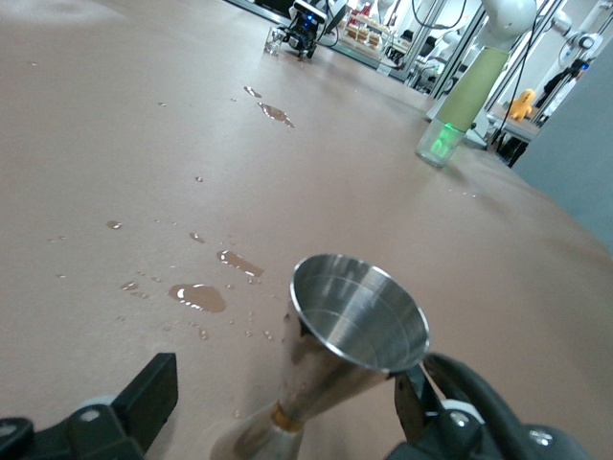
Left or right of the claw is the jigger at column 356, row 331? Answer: Right, that's it.
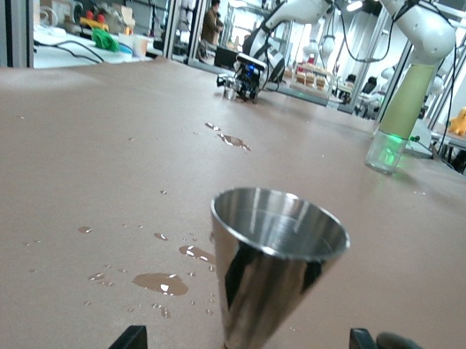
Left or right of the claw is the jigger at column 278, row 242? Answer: Right, that's it.
